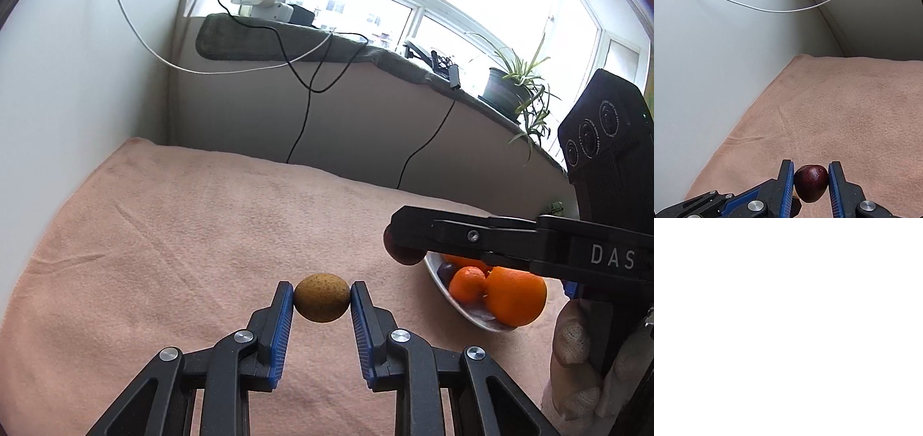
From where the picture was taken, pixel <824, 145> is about 10.2 inches away.
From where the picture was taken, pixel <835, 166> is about 4.4 inches away.
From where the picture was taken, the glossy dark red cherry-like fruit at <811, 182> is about 4.6 inches away.
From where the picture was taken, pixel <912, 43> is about 14.1 inches away.
